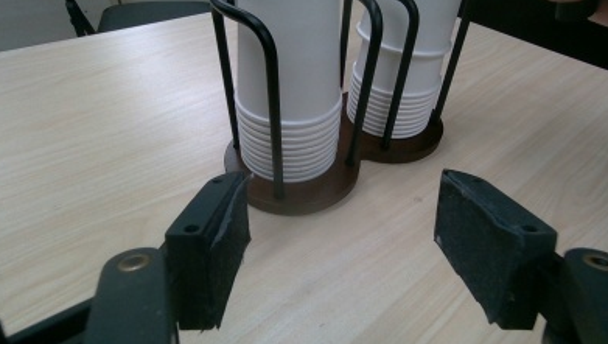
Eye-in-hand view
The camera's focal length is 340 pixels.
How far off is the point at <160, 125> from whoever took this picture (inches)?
12.3
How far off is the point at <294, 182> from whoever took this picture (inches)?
9.7
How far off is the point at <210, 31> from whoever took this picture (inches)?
18.5
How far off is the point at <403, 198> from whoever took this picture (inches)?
10.1
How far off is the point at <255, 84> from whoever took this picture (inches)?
8.0
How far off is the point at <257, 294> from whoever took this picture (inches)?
7.8
